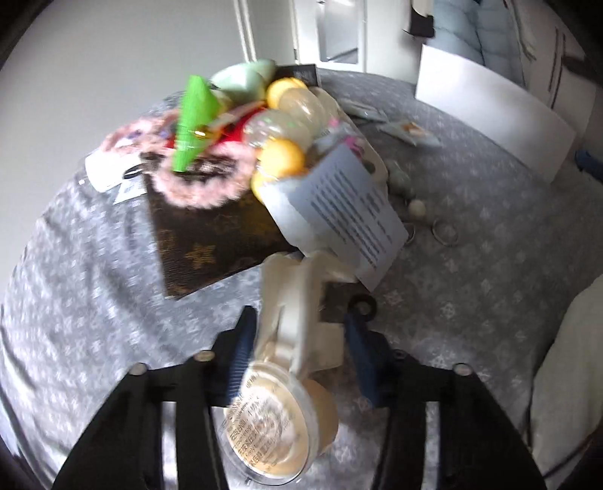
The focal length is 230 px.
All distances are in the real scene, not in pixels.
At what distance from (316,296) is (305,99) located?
0.147m

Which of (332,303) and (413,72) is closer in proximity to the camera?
(332,303)

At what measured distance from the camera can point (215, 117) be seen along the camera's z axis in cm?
12.7

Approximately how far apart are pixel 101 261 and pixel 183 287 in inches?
6.64

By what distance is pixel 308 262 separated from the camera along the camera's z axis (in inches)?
4.06

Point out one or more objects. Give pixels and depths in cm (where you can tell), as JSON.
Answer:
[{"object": "pink fluffy ring", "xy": [195, 189]}, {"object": "grey patterned cloth", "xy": [86, 302]}, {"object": "green cone", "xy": [192, 124], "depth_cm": 11.9}, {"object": "brown patterned flat case", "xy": [210, 245], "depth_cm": 12.3}, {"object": "printed card", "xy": [339, 211], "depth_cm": 12.5}, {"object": "cream plastic gadget", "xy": [297, 313], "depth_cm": 9.4}]

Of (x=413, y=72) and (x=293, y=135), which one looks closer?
(x=293, y=135)

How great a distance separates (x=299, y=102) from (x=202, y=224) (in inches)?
4.50

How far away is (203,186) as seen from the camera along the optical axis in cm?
13.3

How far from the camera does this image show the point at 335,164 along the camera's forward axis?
12.3cm

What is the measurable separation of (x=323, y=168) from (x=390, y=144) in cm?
14.9

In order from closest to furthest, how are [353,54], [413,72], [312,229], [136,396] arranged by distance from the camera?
[136,396], [312,229], [413,72], [353,54]

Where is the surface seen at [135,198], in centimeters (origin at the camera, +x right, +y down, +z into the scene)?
(-20.1, -6.2, 22.9)

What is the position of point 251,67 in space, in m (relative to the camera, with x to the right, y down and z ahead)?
(-0.043, -0.169, 0.162)

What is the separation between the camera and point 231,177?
0.463 ft

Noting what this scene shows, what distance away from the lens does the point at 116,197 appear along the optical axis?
231mm

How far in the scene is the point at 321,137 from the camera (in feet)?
0.536

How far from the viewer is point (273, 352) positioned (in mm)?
89
